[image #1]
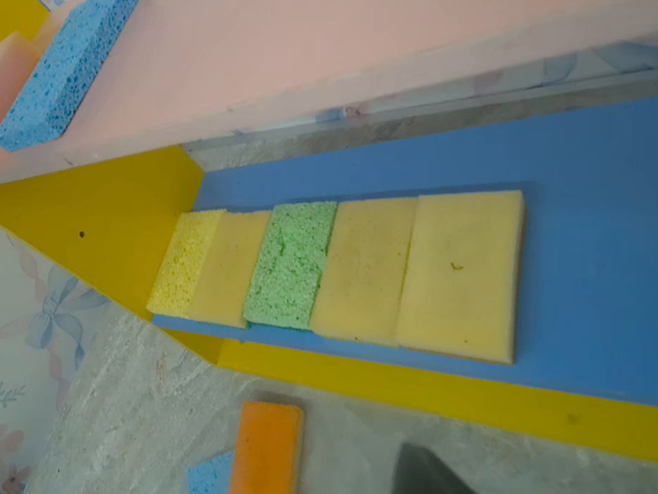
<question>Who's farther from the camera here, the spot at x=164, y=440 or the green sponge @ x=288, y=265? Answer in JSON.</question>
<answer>{"estimate": "spot at x=164, y=440"}</answer>
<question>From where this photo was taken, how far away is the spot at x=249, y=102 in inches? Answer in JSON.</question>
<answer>{"estimate_in": 6.7}</answer>
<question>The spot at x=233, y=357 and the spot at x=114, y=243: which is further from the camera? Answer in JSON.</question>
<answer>{"estimate": "spot at x=233, y=357"}</answer>
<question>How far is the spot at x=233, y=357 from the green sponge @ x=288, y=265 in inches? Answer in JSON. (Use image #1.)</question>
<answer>{"estimate_in": 8.9}</answer>
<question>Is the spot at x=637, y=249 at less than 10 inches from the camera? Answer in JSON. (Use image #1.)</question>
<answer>{"estimate": false}</answer>
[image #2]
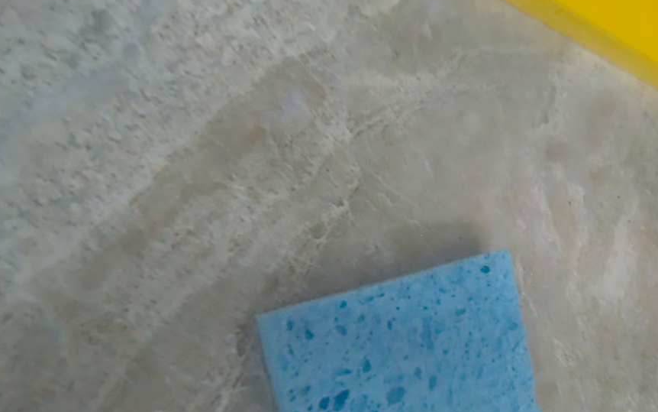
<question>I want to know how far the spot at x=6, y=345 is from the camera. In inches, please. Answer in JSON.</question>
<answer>{"estimate_in": 5.2}</answer>
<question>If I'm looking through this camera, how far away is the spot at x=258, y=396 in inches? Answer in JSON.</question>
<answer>{"estimate_in": 5.6}</answer>
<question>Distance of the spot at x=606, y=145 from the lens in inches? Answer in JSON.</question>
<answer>{"estimate_in": 7.5}</answer>
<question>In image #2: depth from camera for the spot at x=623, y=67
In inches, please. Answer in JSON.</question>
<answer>{"estimate_in": 7.7}</answer>
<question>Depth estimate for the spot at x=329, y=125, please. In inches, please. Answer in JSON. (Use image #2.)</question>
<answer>{"estimate_in": 6.2}</answer>
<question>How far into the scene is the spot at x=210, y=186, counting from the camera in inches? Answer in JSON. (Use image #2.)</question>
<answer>{"estimate_in": 5.8}</answer>
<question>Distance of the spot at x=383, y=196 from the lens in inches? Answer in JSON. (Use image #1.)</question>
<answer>{"estimate_in": 18.4}</answer>
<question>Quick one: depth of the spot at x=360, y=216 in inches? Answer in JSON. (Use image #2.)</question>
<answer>{"estimate_in": 6.2}</answer>
